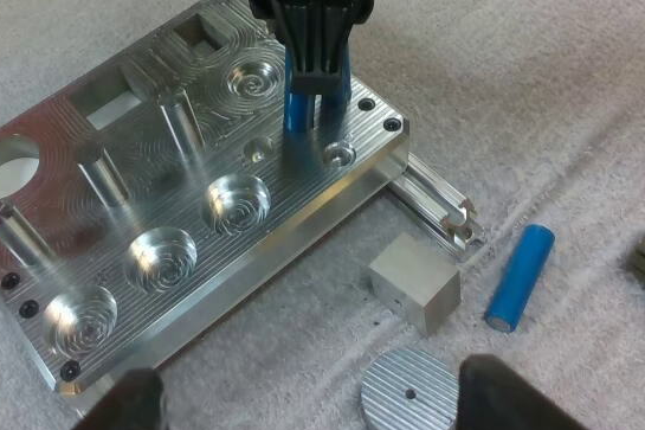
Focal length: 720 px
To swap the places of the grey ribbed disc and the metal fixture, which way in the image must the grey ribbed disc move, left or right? left
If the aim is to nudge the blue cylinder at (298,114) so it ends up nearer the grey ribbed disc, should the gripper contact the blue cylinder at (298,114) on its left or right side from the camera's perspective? left
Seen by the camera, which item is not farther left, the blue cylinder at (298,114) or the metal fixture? the blue cylinder
